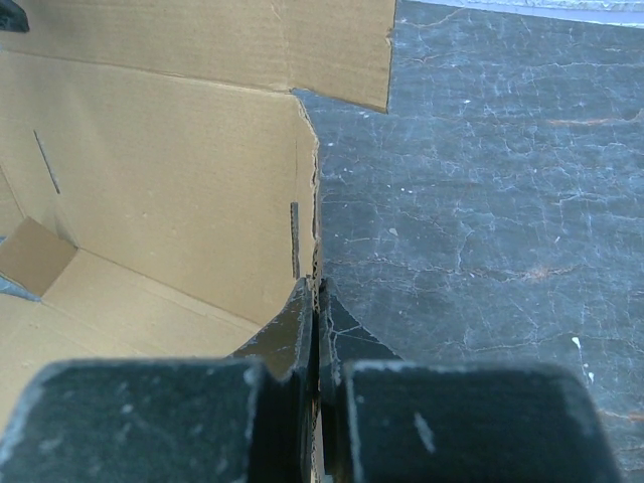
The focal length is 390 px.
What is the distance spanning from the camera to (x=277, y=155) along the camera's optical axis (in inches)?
8.43

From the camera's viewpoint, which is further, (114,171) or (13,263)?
(13,263)

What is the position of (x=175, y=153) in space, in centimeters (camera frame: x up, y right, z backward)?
(5.7, -9.4, -25.1)

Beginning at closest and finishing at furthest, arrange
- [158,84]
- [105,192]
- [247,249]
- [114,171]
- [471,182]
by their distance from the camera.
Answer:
1. [158,84]
2. [247,249]
3. [114,171]
4. [105,192]
5. [471,182]

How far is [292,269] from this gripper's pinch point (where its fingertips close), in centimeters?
11.0

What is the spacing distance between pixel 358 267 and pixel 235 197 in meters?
0.134

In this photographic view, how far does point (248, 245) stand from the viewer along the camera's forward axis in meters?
0.266

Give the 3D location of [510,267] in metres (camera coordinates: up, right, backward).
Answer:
(-0.020, 0.154, -0.318)

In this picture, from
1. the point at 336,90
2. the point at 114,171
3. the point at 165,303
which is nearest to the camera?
the point at 336,90

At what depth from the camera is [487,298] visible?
309mm

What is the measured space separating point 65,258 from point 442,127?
395 mm

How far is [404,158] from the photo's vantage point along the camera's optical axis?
38.7 centimetres

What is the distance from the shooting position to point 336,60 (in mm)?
164

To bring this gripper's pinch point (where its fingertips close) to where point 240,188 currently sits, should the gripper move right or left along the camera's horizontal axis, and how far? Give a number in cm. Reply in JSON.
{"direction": "left", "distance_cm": 4.8}

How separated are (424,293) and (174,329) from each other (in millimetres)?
208

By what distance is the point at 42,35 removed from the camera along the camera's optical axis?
0.246m

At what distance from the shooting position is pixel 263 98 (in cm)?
19.8

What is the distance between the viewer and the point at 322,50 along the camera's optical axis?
166 millimetres

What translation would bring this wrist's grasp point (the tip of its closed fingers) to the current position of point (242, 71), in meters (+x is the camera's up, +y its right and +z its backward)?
(0.103, -0.038, -0.047)

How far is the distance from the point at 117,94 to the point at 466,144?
12.01 inches

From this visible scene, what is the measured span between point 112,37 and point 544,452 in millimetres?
271

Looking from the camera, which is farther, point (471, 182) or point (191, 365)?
point (471, 182)

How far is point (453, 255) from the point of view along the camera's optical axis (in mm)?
331

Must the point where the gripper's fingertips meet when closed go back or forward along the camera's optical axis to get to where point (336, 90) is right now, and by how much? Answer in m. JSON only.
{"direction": "forward", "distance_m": 0.022}

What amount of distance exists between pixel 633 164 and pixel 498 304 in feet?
0.620

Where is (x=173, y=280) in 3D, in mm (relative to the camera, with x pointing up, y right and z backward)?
(-32, -128, -337)

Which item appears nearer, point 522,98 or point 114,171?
point 114,171
